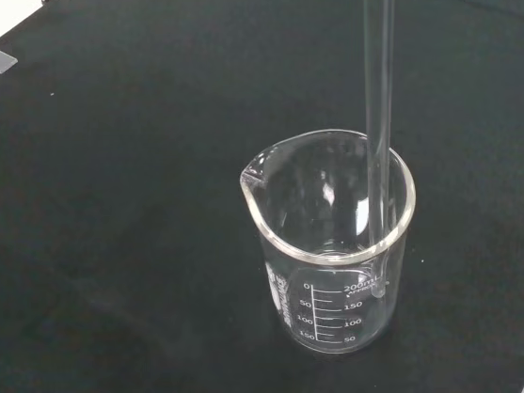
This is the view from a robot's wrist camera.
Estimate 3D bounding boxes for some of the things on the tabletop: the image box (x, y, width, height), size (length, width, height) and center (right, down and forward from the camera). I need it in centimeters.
clear glass beaker: [241, 130, 175, 224], [6.5, 6.5, 9.6], [3.2, 2.5, 26.9] cm

